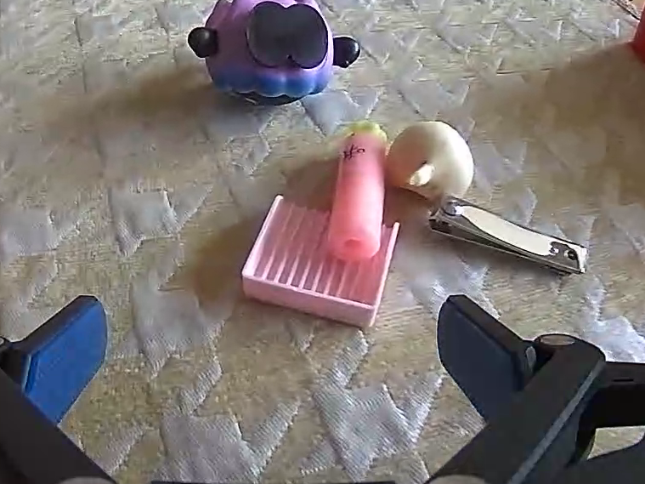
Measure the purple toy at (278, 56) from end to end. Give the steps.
Actual span ≈ 5.1 cm
Edge pixels: (223, 0), (315, 93)
Span in the image = √((315 − 223)² + (93 − 0)²) = 131 px
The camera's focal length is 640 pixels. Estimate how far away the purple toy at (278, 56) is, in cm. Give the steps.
Distance from the camera = focal length × actual span / span in the image = 640 × 5.1 / 131 = 24.9 cm
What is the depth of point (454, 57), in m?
0.30
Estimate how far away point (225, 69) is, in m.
0.24
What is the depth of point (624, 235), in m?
0.21
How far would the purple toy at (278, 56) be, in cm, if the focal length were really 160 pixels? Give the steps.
Distance from the camera = focal length × actual span / span in the image = 160 × 5.1 / 131 = 6.2 cm
